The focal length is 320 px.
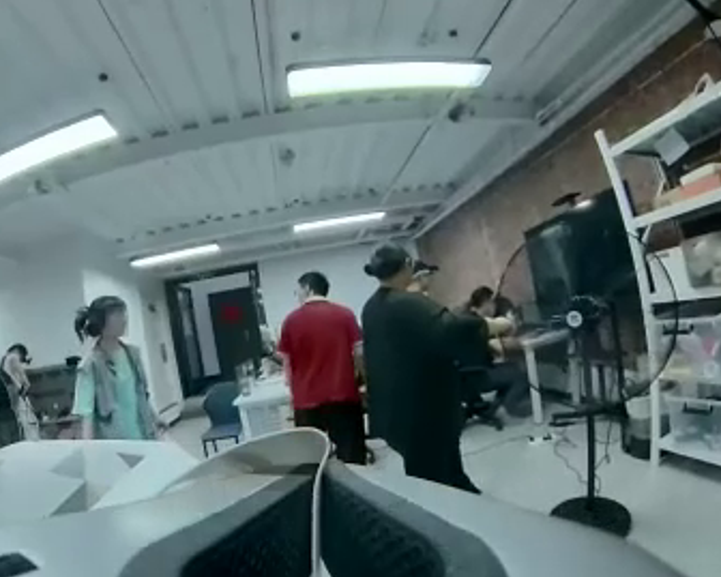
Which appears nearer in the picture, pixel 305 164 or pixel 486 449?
pixel 486 449

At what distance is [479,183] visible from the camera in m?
3.94

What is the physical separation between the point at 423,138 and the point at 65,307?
14.883 feet

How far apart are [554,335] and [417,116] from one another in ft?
7.32

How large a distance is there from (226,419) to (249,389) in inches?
26.78

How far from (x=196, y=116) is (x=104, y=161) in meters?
0.83

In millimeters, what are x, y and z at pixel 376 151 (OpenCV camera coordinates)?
(187, -1448, 3353)

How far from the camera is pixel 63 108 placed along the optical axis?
1487mm

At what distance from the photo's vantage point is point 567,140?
2659mm

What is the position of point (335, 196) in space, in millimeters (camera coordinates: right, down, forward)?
(-316, -1239, 4312)

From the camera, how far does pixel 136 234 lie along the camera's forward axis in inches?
147.11

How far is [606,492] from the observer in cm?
145.5

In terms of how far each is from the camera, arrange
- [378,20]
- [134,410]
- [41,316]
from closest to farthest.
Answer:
[134,410] → [378,20] → [41,316]

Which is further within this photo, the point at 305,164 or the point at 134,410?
the point at 305,164

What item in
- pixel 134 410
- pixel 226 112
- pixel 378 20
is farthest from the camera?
pixel 226 112

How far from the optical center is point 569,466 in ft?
6.02

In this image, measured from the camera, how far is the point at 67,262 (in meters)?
3.09

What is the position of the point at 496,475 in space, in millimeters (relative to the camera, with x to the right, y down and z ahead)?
(959, 1248, 1973)

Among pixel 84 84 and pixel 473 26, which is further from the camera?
pixel 473 26

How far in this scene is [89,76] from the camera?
137.9 centimetres

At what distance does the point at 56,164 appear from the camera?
1939 millimetres

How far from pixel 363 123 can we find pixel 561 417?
9.516 ft

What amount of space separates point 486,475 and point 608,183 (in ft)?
7.99
